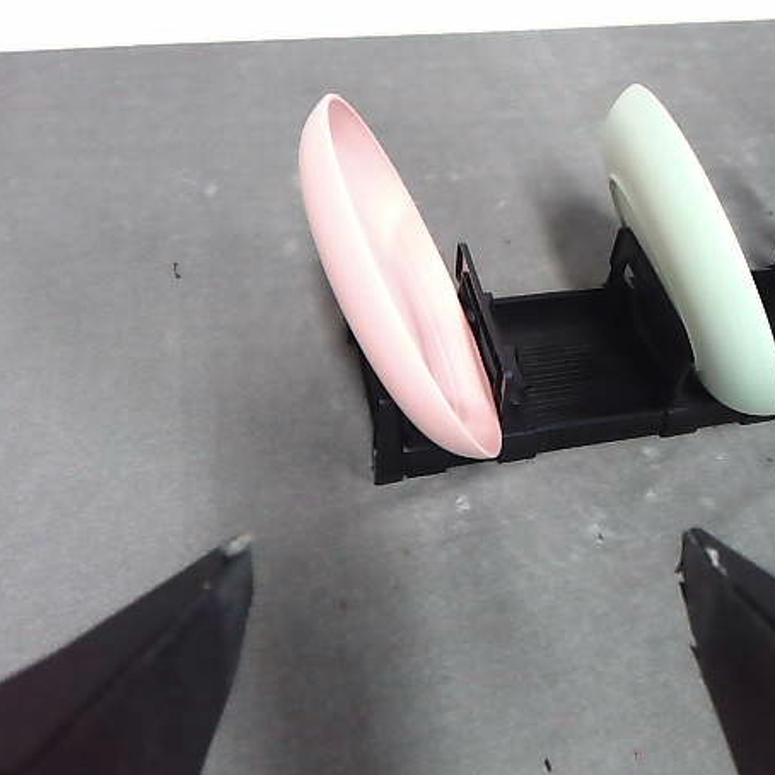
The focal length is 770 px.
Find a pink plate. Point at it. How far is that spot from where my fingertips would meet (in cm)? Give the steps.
Where the fingertips would meet: pixel (475, 557), depth ≈ 12.3 cm
Pink plate: pixel (408, 361), depth ≈ 31.2 cm
Ahead = object depth - fingertip depth = 31.2 - 12.3 = 18.9 cm
Right of the fingertips ≈ -2.5 cm
Down from the fingertips ≈ -3.4 cm
Straight-line distance = √(ahead² + right² + down²) = √(18.9² + (-2.5)² + (-3.4)²) = 19.4 cm
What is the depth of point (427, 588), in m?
0.406
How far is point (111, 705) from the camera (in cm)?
8.3
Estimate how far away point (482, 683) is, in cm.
38.0
